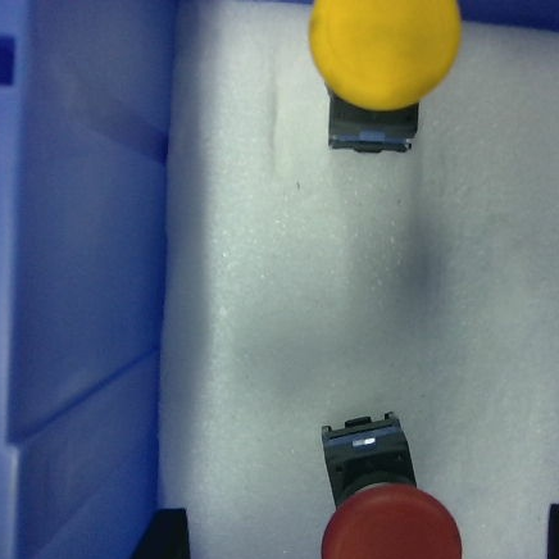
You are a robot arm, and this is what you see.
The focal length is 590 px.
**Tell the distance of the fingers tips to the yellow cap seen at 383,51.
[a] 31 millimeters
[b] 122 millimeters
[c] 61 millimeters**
[b] 122 millimeters

